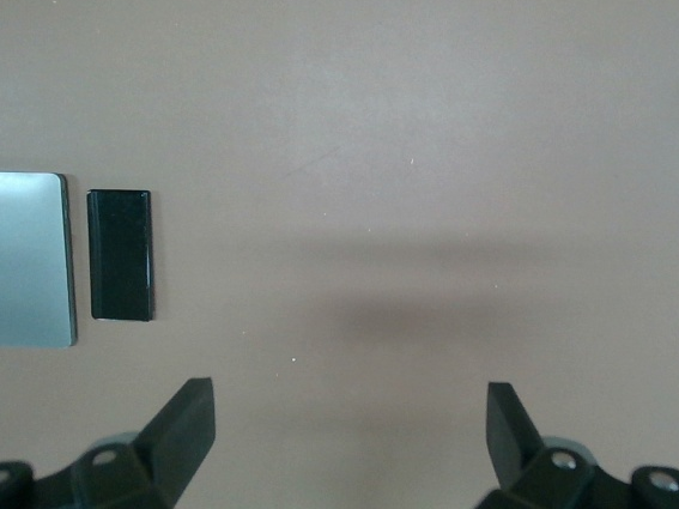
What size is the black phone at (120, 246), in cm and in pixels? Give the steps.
Physical span ≈ 15.4 cm
Edges: (118, 191), (123, 319)
Apparent span = √((123 − 118)² + (319 − 191)²) = 128 px
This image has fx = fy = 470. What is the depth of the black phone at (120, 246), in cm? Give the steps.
Distance from the camera = focal length × physical span ÷ apparent span = 470 × 15.4 ÷ 128 = 56.5 cm
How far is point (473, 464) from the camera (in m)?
0.57
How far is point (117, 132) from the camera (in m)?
0.53
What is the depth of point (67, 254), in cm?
54.8
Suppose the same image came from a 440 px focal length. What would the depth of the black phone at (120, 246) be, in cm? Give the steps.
Distance from the camera = focal length × physical span ÷ apparent span = 440 × 15.4 ÷ 128 = 52.9 cm
